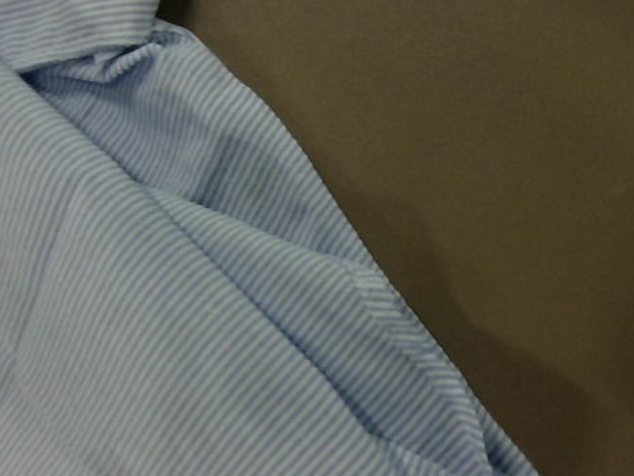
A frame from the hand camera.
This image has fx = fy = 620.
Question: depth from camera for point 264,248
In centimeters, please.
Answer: 18.4 cm

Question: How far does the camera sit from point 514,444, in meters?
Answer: 0.174 m

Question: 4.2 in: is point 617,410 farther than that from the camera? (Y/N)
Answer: Y

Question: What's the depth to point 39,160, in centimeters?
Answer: 18.7 cm

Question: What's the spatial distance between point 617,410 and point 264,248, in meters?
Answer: 0.104 m

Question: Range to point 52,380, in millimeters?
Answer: 198 mm

